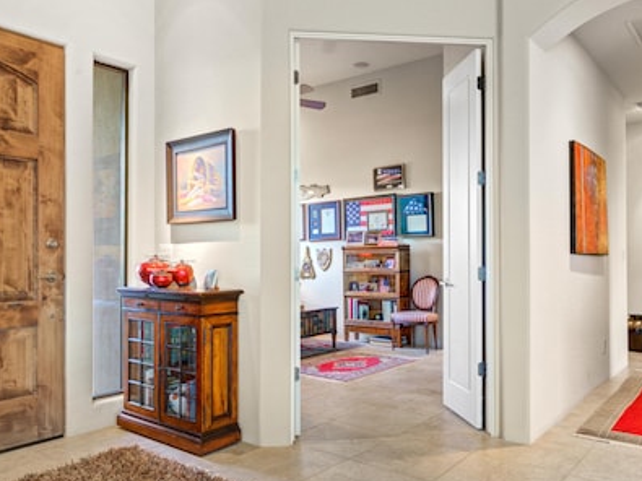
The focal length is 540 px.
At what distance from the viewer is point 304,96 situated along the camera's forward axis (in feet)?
27.8

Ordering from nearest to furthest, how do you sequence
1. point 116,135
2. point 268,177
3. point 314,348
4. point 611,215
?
point 268,177
point 116,135
point 611,215
point 314,348

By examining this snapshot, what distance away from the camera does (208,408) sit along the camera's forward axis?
3260 millimetres

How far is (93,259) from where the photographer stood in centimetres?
380

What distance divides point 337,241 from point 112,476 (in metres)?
5.55

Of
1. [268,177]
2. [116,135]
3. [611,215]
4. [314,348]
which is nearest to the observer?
[268,177]

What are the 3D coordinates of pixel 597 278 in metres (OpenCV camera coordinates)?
(2.52, 0.35, 4.91)

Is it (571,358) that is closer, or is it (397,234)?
(571,358)

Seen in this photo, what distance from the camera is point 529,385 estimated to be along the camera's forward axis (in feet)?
11.1

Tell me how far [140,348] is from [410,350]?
4.05m

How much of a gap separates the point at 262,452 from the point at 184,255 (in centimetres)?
148

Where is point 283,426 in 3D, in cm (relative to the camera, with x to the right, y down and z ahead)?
(-23, 117, 337)

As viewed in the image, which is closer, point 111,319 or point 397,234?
point 111,319

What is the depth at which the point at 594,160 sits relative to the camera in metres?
4.68

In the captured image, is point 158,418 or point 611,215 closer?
point 158,418

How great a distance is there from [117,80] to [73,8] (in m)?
0.55

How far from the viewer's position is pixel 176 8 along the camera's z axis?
157 inches

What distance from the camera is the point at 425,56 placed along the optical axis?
23.7 ft

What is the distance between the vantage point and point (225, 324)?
3.40m

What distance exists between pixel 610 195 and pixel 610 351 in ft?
5.12

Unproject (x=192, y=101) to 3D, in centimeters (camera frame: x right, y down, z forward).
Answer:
(-91, -98, 386)

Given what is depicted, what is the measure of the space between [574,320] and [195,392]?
2957mm

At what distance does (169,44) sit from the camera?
405cm
